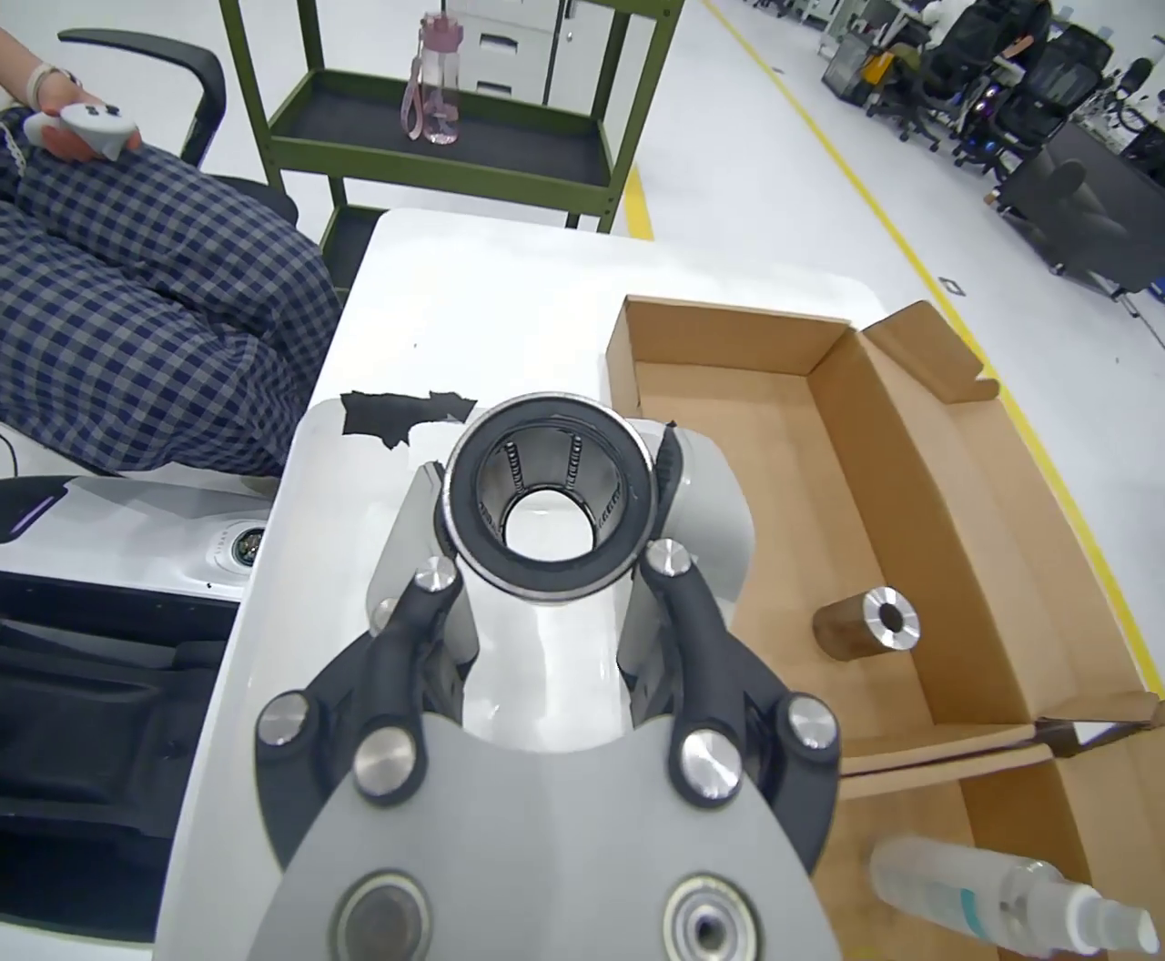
Of the smaller metal cylinder at pixel x=876, y=622 and the box at pixel x=876, y=455, the more remote from the camera is the box.
The physical length of the smaller metal cylinder at pixel x=876, y=622 comes to roughly 6.3 centimeters.
